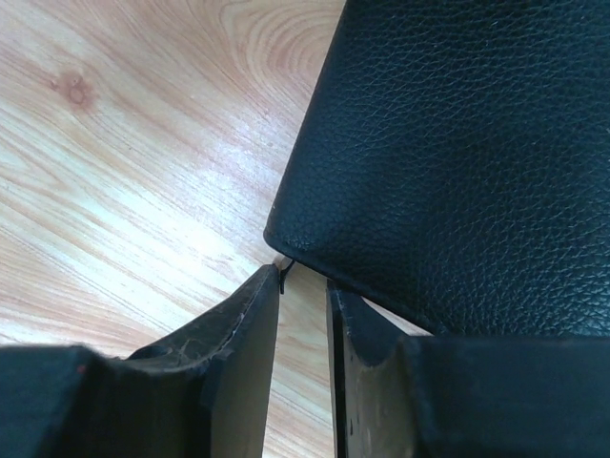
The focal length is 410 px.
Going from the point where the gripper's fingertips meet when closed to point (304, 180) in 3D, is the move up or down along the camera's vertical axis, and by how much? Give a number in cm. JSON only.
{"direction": "up", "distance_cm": 3.2}

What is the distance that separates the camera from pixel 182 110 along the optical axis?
148 mm

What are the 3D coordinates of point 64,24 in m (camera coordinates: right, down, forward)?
(-0.086, -0.074, 0.148)

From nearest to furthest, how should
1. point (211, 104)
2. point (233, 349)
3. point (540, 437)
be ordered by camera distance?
point (540, 437) → point (233, 349) → point (211, 104)

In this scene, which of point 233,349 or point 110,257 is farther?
point 110,257

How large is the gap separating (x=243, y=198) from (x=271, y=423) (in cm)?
8.9

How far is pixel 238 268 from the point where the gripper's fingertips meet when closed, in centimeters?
2.4

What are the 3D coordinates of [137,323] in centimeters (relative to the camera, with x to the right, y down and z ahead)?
(-6.6, 3.7, 16.2)

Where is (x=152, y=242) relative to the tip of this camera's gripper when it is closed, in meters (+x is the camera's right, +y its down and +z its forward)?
(-0.056, -0.012, 0.007)

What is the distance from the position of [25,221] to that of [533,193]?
17.8cm

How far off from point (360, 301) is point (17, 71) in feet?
0.492

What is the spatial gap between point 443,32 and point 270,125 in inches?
2.51

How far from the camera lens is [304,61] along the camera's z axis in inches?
5.57

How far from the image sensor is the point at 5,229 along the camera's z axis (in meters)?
0.162

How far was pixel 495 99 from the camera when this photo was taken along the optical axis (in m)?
0.109

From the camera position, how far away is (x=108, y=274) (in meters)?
0.160

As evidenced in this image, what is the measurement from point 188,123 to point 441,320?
0.356ft

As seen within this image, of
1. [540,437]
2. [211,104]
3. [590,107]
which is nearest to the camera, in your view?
[540,437]

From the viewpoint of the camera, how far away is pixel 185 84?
14.7 cm

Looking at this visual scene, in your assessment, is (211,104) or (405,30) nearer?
(405,30)

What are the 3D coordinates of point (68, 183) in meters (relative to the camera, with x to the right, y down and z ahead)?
(-0.090, -0.017, 0.156)

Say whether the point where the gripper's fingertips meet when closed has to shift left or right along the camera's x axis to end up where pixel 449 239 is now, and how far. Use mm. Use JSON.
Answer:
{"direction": "right", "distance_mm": 42}

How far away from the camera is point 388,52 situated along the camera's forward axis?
117 mm

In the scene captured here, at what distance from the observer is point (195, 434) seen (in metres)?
0.061

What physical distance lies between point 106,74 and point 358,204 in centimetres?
10.5

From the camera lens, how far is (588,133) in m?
0.103

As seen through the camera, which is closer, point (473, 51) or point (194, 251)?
point (473, 51)
